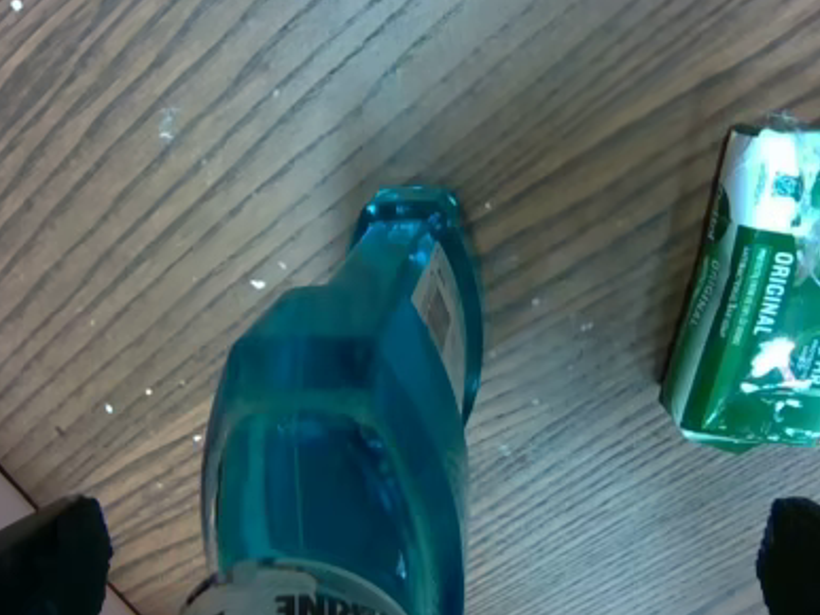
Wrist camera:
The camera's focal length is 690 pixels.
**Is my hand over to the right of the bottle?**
yes

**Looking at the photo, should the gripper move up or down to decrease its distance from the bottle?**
up

